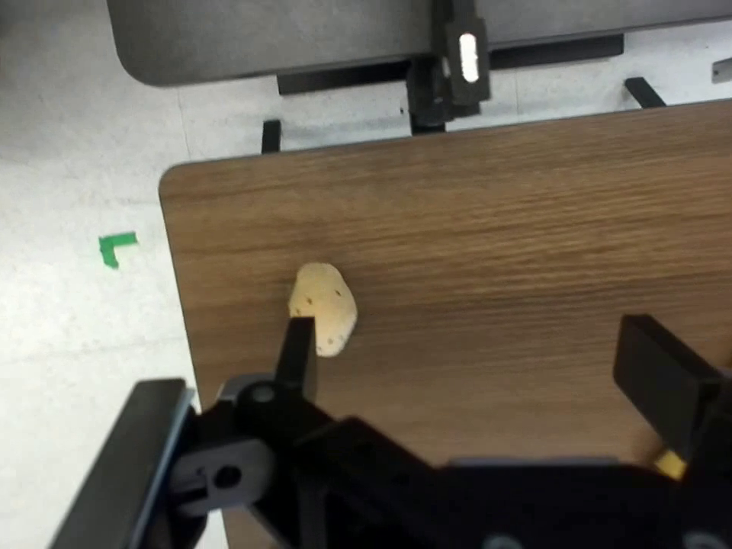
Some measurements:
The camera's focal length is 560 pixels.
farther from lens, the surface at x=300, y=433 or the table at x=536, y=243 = The table at x=536, y=243
